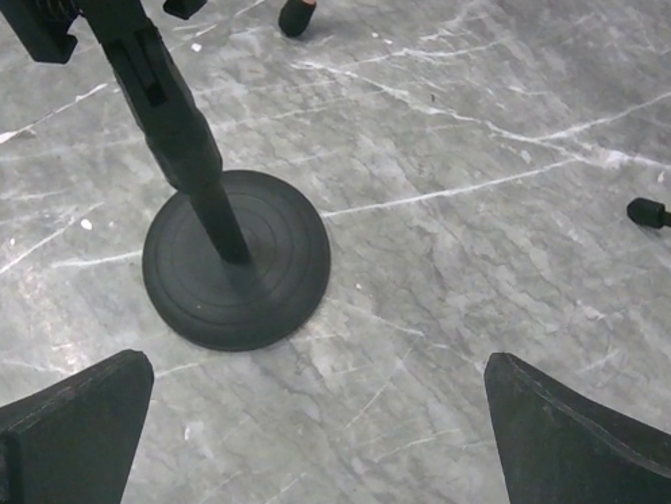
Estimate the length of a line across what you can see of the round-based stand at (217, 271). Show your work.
True size ≈ 10.9 cm
Endpoints: (151, 300), (323, 225)
Size in the image = sqrt((323 - 151)^2 + (300 - 225)^2) = 188 px
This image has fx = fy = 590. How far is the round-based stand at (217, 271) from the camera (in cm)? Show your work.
Depth = focal length * true size / size in the image = 590 * 10.9 / 188 = 34.2 cm
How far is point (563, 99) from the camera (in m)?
0.381
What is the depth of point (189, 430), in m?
0.323
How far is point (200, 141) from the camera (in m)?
0.215
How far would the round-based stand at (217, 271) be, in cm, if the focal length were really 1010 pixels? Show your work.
Depth = focal length * true size / size in the image = 1010 * 10.9 / 188 = 58.6 cm
